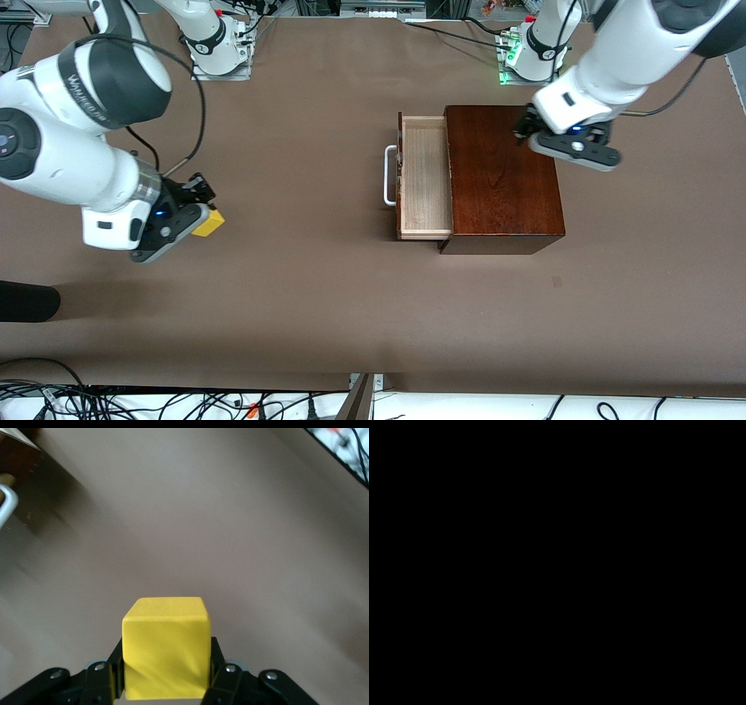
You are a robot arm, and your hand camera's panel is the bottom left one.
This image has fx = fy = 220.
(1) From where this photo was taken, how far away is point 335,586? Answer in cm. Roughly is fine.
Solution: 47 cm.
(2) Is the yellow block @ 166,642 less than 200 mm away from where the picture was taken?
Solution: Yes.
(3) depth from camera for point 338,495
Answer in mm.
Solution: 446 mm.
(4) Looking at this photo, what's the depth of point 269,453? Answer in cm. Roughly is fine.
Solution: 45 cm.
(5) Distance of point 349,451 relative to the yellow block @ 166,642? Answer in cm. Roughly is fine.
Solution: 52 cm.
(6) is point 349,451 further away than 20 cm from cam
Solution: Yes.
